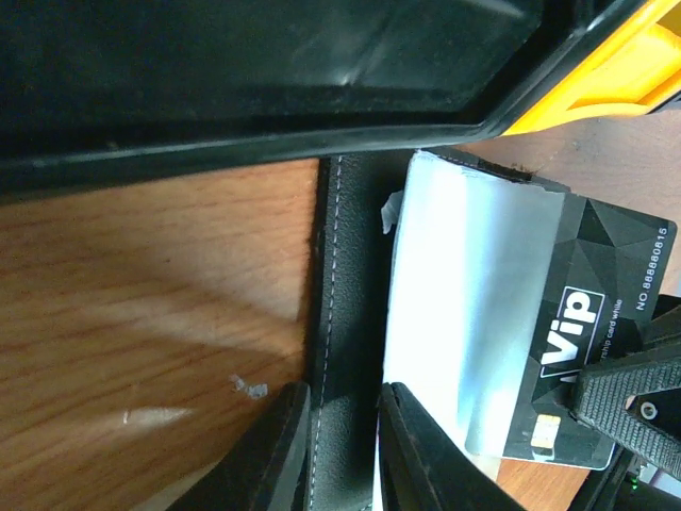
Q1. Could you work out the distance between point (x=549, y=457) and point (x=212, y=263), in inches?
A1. 5.0 inches.

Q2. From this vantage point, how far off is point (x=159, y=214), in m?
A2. 0.069 metres.

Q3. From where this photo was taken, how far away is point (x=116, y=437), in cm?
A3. 7.0 centimetres.

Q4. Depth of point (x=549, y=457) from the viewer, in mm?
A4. 135 millimetres.

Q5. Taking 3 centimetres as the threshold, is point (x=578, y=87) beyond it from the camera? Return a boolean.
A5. True

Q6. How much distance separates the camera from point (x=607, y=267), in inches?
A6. 5.0 inches.

